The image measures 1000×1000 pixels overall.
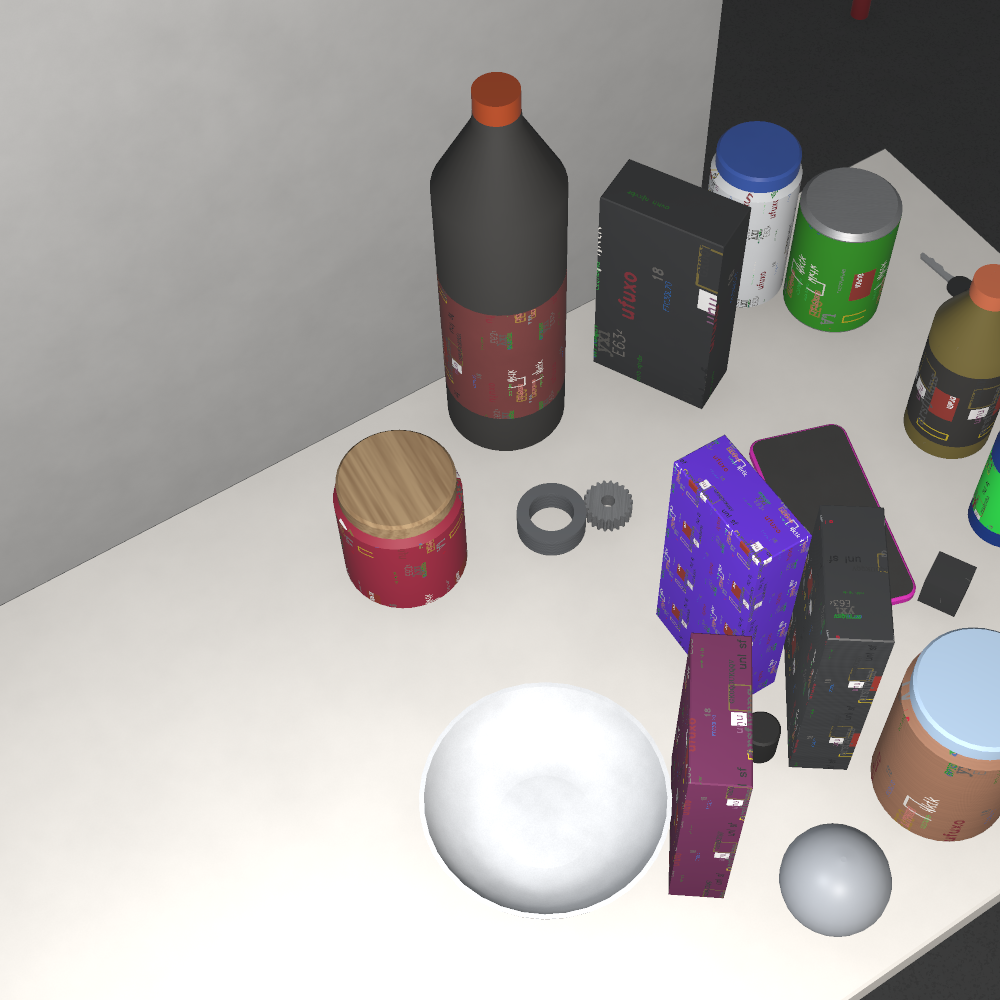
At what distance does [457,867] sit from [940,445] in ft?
1.544

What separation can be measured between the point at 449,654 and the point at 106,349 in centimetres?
45.7

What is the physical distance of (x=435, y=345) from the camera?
5.359 ft

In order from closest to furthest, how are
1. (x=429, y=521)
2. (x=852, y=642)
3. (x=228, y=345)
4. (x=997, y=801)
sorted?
(x=852, y=642) < (x=997, y=801) < (x=429, y=521) < (x=228, y=345)

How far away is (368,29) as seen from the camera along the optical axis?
50.23 inches

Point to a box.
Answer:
(711, 764)

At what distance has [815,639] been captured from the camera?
0.961 m

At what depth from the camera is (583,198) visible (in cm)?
159.4

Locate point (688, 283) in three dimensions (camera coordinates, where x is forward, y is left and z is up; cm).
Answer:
(111.8, -12.9, 14.8)

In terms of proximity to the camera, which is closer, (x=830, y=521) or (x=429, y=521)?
(x=830, y=521)

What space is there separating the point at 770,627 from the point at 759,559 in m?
0.096

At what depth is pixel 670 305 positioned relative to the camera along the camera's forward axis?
3.760ft

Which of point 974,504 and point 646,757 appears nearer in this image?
point 646,757

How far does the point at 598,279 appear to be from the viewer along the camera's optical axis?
3.828 ft

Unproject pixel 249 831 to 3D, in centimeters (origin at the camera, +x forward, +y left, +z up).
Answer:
(104.5, 16.0, -21.2)

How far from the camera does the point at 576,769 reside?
1058 millimetres

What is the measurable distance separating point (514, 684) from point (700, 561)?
0.556 ft

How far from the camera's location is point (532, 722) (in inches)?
41.73

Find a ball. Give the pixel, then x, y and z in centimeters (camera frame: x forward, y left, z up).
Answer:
(835,880), at (95.2, -19.6, -22.2)
